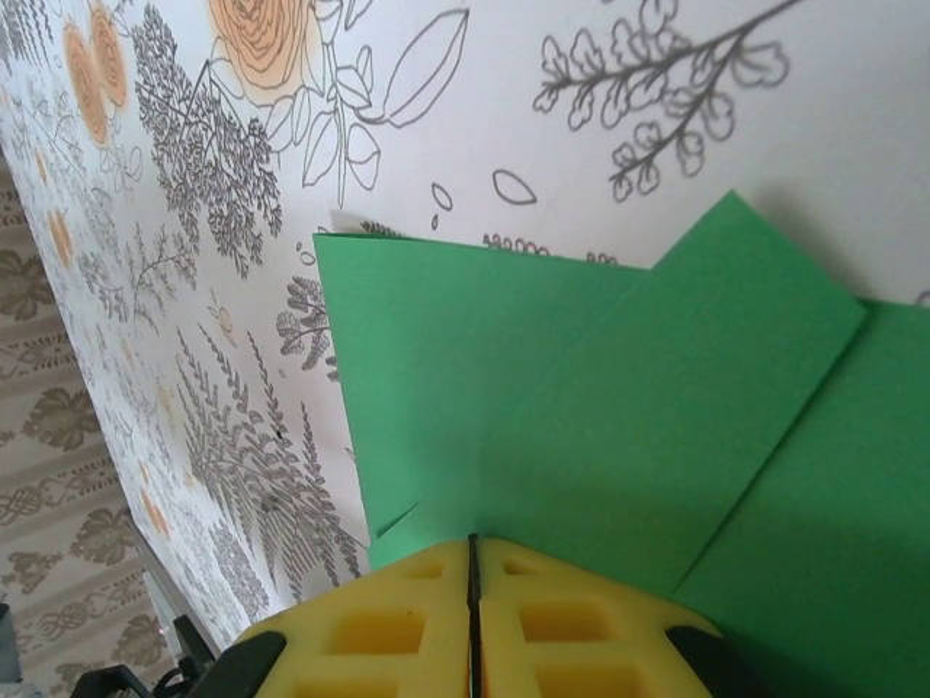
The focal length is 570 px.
the depth at the green paper at <615, 473>?
Roughly 6.7 cm.
Set the gripper width for the green paper at <615, 473>: how wide is it?
Roughly 2.2 cm.
